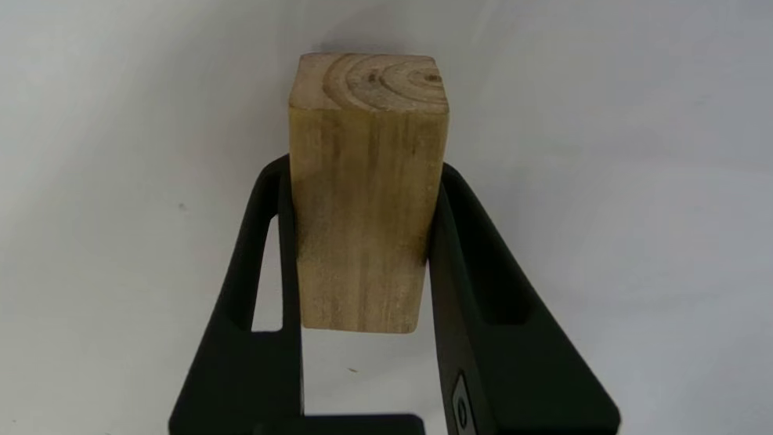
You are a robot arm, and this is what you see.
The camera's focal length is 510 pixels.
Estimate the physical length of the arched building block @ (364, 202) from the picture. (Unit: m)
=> About 0.065 metres.
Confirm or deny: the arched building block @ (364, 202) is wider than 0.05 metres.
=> No.
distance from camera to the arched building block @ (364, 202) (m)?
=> About 0.101 metres.
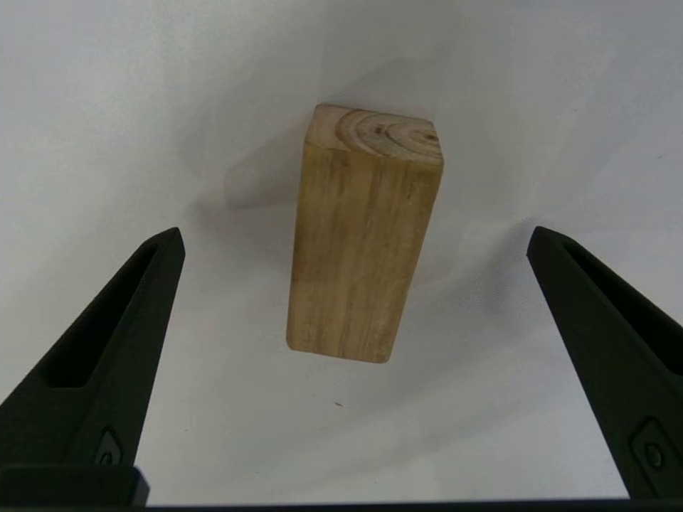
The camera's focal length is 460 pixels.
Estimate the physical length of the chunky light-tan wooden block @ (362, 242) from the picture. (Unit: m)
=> About 0.064 metres.
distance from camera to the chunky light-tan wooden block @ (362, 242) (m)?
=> About 0.104 metres.
